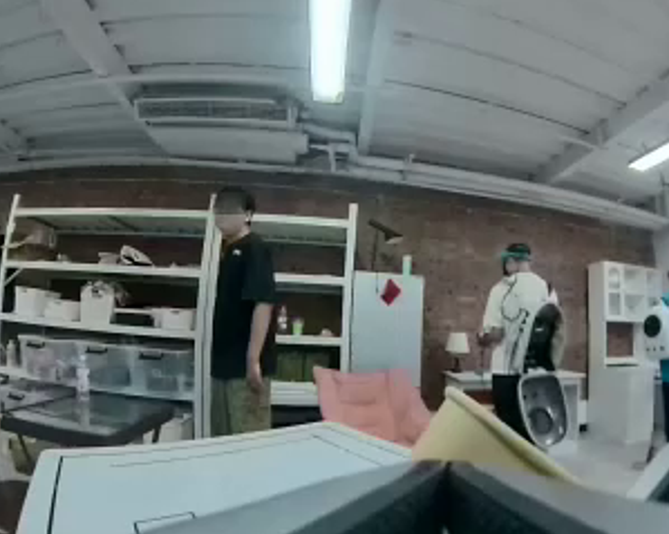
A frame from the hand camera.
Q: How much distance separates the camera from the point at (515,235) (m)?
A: 3.435m
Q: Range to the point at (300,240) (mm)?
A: 3312mm
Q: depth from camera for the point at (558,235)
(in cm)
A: 342.7cm
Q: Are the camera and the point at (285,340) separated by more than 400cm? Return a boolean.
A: False
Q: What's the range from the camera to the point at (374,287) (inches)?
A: 105.6in
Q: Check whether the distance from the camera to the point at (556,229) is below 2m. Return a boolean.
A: False
